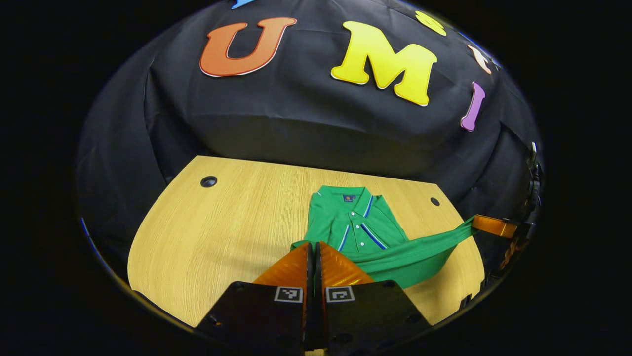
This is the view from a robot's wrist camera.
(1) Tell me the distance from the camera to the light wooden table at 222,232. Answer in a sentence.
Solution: Relative to the camera, the light wooden table at 222,232 sits at a depth of 275 mm.
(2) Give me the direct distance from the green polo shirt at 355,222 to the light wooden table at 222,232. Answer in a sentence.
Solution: Taking depth into account, the green polo shirt at 355,222 and the light wooden table at 222,232 are 303 mm apart.
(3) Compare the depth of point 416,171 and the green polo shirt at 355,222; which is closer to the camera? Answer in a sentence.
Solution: For point 416,171 versus the green polo shirt at 355,222, closer to the camera is the green polo shirt at 355,222.
